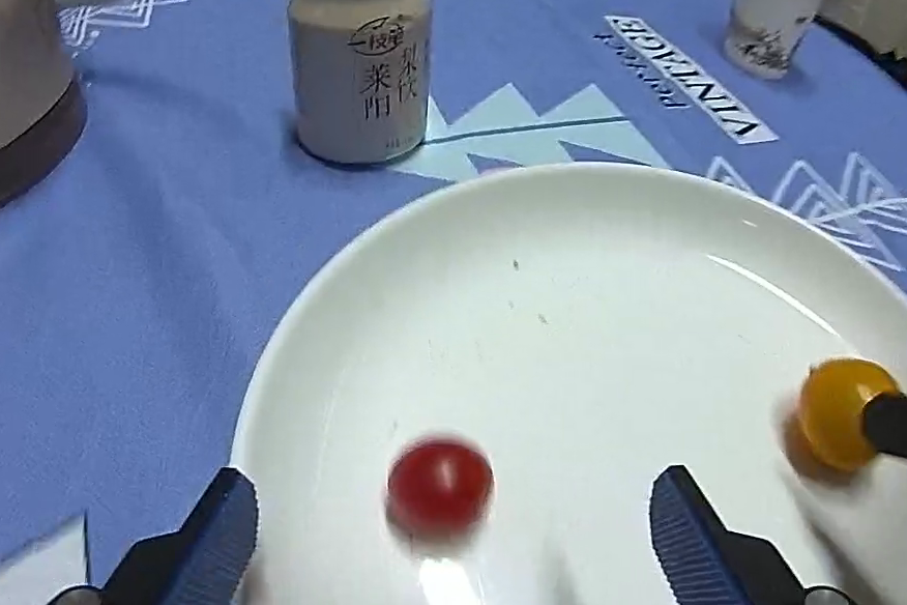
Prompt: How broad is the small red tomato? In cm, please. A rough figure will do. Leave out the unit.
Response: 3

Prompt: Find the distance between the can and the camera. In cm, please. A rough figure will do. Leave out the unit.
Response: 24

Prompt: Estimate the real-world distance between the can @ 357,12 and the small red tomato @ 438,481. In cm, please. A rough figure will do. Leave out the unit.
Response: 19

